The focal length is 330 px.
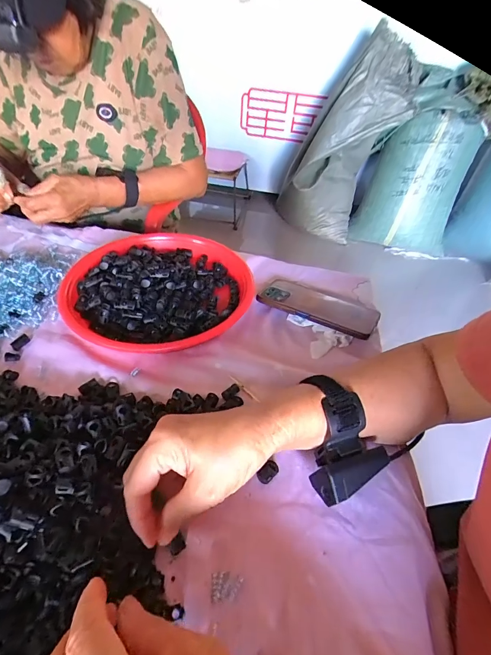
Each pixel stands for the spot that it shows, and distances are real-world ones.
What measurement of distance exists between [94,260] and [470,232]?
1568mm

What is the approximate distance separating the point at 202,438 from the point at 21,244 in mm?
507

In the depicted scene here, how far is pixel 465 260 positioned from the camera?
1.51 metres

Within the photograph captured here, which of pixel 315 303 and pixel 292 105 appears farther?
pixel 292 105

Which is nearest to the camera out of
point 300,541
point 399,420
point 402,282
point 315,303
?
point 300,541

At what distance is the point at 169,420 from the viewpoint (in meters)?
0.26

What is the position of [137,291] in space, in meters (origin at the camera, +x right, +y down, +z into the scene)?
(-0.142, -0.047, 0.441)

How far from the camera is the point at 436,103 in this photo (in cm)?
127.6

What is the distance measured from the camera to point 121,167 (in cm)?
67.5

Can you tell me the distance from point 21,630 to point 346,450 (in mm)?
259

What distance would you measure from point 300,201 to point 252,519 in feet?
4.66

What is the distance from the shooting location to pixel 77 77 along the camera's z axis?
59.9 cm

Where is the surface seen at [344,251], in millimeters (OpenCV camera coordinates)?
(495, -379, 1676)

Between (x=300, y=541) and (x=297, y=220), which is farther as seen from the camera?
(x=297, y=220)

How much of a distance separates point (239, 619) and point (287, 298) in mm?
341

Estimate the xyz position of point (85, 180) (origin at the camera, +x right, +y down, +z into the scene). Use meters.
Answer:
(-0.282, -0.259, 0.587)

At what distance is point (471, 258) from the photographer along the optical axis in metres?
1.50

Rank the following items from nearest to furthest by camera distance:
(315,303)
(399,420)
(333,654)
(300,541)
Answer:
(333,654) < (300,541) < (399,420) < (315,303)

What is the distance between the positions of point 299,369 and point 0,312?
14.85 inches

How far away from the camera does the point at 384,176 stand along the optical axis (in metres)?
1.40

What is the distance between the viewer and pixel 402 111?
130.2cm

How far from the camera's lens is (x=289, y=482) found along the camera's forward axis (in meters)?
0.31

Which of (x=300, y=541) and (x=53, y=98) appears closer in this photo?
(x=300, y=541)
